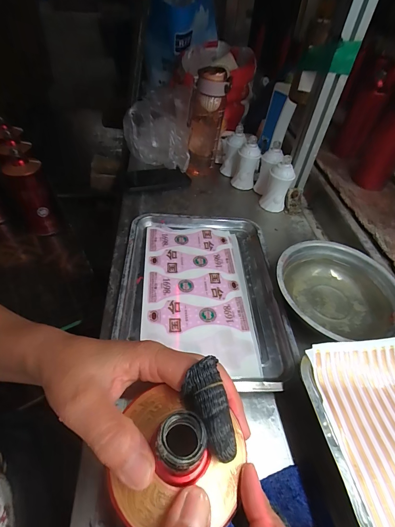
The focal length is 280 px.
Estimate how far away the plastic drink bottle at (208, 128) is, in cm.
67.4
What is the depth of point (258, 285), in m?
0.447
